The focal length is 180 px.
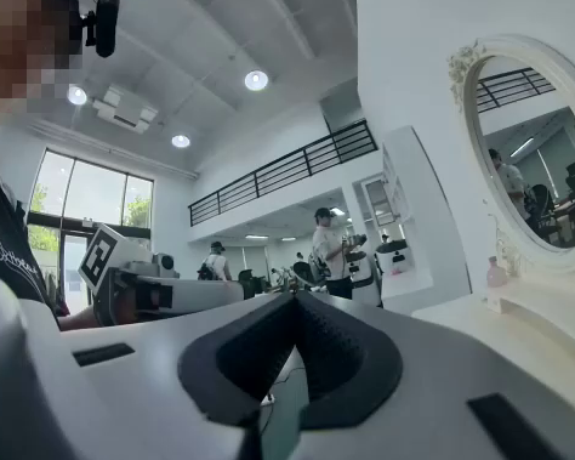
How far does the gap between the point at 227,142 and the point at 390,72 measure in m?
4.932

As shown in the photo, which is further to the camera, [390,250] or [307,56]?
[307,56]

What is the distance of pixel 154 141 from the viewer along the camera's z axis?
4739 mm

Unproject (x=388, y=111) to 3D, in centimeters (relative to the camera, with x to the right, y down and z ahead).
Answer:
(104.3, -119.1, 148.2)

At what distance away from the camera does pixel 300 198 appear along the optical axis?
397.6cm

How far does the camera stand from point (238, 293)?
17.3 cm

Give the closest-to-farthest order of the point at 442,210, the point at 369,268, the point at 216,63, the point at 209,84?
the point at 442,210 → the point at 369,268 → the point at 216,63 → the point at 209,84

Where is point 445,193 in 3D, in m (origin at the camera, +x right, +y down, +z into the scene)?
(1.057, -0.211, 0.974)

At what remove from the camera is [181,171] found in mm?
5272

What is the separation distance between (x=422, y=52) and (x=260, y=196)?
167.46 inches

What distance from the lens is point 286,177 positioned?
4.267 meters

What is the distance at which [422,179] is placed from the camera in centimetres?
106.5

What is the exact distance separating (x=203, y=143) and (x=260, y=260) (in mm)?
4625

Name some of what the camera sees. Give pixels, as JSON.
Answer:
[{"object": "small pink bottle", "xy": [496, 273]}]

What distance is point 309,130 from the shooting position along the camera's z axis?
410.0 centimetres

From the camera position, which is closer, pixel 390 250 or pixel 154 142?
pixel 390 250

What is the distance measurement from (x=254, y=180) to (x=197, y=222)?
95.49 inches

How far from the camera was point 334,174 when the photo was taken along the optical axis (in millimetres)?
3640
